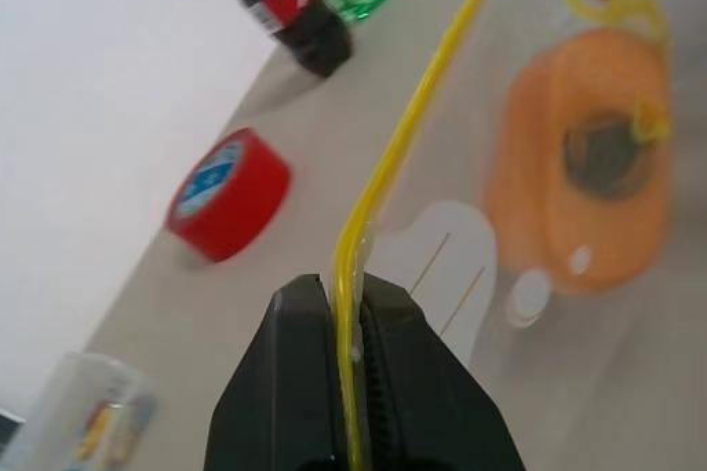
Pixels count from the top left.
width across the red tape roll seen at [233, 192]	3.8 inches
